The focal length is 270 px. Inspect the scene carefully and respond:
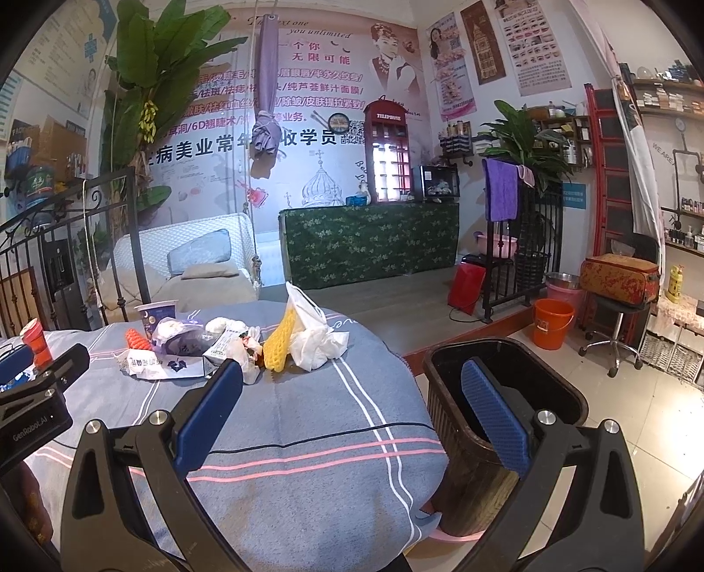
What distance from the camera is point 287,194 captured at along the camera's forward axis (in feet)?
8.239

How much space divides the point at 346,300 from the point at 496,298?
3.593 feet

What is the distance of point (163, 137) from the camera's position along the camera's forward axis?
73.21 inches

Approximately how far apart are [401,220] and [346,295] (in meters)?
0.937

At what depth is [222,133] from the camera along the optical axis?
2098 mm

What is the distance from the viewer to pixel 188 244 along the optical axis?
164.1 centimetres

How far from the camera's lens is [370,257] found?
249.0 centimetres

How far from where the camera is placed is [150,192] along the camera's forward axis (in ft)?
6.164

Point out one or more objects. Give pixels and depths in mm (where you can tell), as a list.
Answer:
- orange bucket [552,324]: 1274 mm
- dark bin [546,380]: 336 mm
- stool [616,308]

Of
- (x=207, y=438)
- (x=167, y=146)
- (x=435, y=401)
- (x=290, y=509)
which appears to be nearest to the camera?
(x=207, y=438)

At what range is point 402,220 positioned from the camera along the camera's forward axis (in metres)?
2.544

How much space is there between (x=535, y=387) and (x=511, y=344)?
0.345 ft

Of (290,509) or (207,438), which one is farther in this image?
(290,509)

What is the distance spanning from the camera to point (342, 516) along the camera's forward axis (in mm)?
154

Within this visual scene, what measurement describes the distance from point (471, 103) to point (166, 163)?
3.144 m

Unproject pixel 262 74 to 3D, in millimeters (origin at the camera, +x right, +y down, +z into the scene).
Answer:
(-843, -1944, 1826)

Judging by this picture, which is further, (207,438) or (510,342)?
(510,342)

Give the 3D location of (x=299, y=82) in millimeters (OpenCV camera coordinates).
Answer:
(-569, -2131, 2215)
